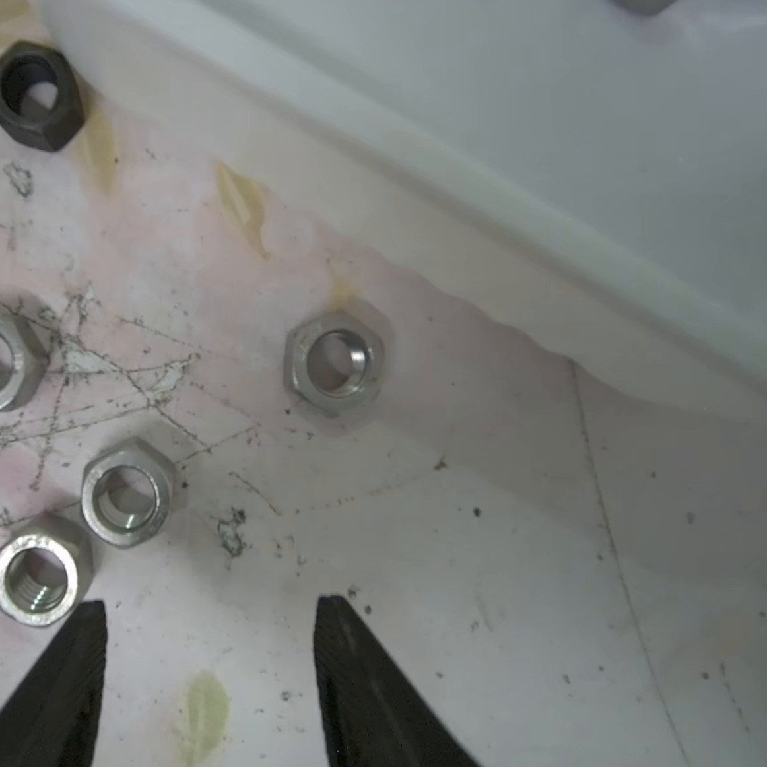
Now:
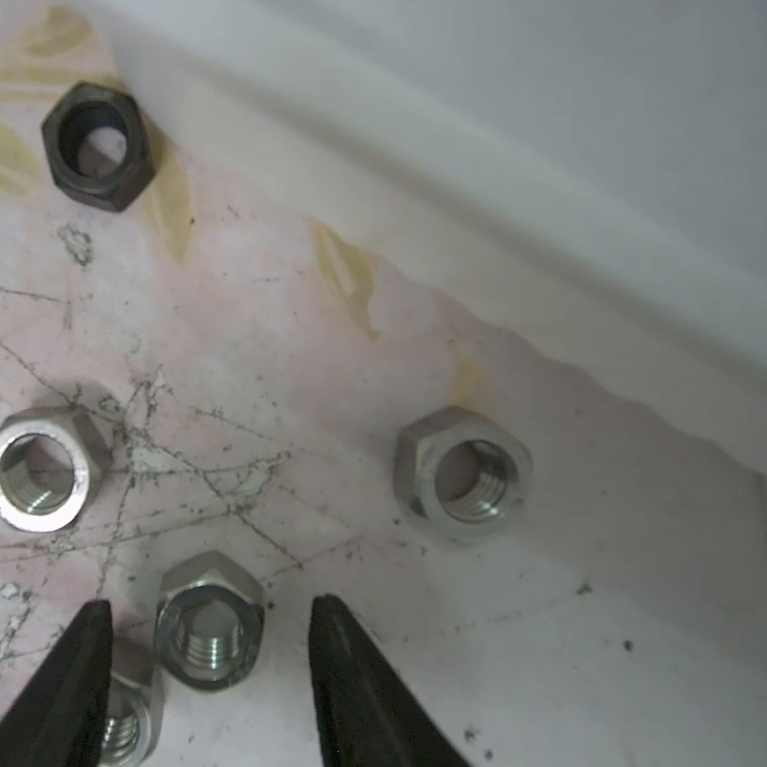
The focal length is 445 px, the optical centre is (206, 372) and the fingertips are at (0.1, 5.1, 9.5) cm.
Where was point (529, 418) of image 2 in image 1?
[391, 323]
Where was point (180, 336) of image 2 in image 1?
[107, 256]
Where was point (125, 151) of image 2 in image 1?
[56, 97]
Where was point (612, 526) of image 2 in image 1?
[460, 411]
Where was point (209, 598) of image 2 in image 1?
[129, 473]
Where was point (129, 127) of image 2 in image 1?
[59, 78]
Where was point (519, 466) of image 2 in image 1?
[374, 353]
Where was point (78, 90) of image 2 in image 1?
[18, 46]
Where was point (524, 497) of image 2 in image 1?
[379, 377]
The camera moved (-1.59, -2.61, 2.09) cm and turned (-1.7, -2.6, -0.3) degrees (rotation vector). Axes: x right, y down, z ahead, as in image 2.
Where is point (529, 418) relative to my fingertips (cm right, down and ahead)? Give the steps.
In image 1: (391, 323)
Lens distortion: small
Corrected for the turn = (391, 323) rotated by (1.7, 2.6, 0.3) degrees = (416, 309)
Shift in x = 416 - 529 = -113 px
Pixels from centre = 416 - 206 = 210 px
Depth = (focal length * move right - pixels from centre * move ahead) / shift = (445 * (-1.59) - 210 * 2.09) / (-113) = (-707.55 - 438.9) / (-113) = -1146.45 / (-113) = 10.1 cm
Right of the camera = (x - centre x) * depth / focal length = (529 - 206) * 10.1 / 445 = 7.3 cm
Down from the camera = (y - centre y) * depth / focal length = (418 - 372) * 10.1 / 445 = 1.0 cm
From the fingertips = (right, down, depth) - fingertips = (7.3, 1.0, 10.1) - (0.1, 5.1, 9.5) = (7.2, -4.1, 0.6) cm
Would closing now pinch that exact spot? no
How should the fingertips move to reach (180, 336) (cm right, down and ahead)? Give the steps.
In image 1: (107, 256)
Lens distortion: small, but non-square pixels can throw off triangulation
Depth by eye: about 10.4 cm
Right of the camera = (x - centre x) * depth / focal length = (180 - 206) * 10.4 / 445 = -0.6 cm
Down from the camera = (y - centre y) * depth / focal length = (336 - 372) * 10.4 / 445 = -0.8 cm
From the fingertips = (right, down, depth) - fingertips = (-0.6, -0.8, 10.4) - (0.1, 5.1, 9.5) = (-0.7, -5.9, 0.9) cm
Would closing now pinch that exact spot? no
